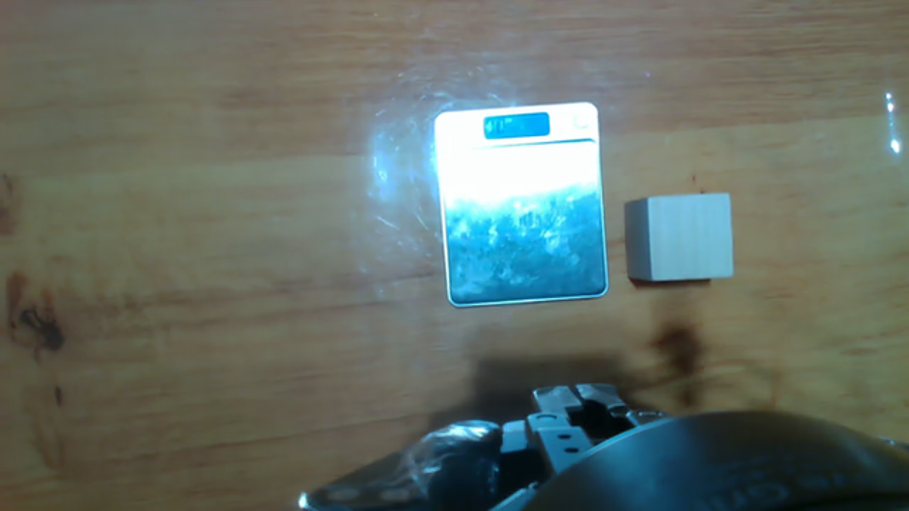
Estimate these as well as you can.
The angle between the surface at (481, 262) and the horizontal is 2 deg.
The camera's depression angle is 89 deg.
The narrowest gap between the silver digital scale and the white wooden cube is 0.013 meters.
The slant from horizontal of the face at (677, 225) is 1 deg.
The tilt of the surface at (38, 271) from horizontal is 0 deg.
